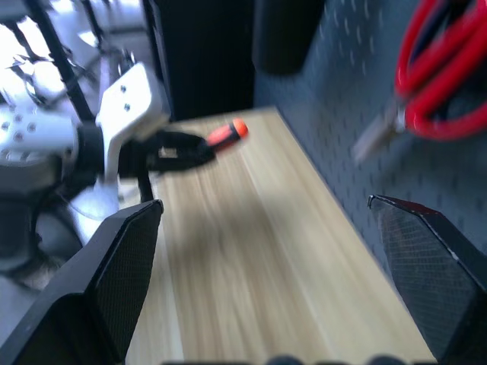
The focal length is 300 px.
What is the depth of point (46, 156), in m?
0.221
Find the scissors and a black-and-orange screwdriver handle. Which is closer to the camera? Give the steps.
Scissors: at (464, 34), depth ≈ 17.1 cm
Black-and-orange screwdriver handle: at (224, 137), depth ≈ 31.8 cm
Depths: 17.1 < 31.8
Closer: scissors
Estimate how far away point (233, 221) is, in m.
0.387
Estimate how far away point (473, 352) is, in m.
0.063
